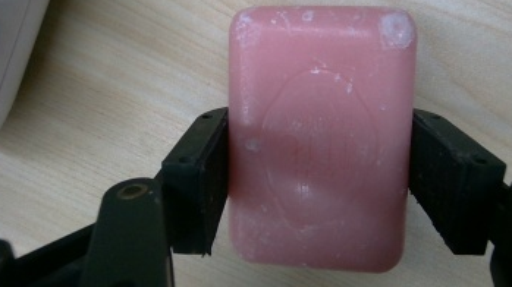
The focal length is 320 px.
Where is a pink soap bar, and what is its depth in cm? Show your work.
Pixel: (320, 133)
Edge pixels: (229, 139), (410, 139)
Span in the image = 410 - 229 = 181 px
True span ≈ 4.3 cm
Depth = focal length · true span / span in the image = 320 · 4.3 / 181 = 7.6 cm
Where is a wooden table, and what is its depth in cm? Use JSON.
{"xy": [493, 2], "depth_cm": 10.6}
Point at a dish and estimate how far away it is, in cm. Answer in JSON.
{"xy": [9, 31], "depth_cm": 8.2}
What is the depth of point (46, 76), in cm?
12.2
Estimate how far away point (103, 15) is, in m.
0.117
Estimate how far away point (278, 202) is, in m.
0.076
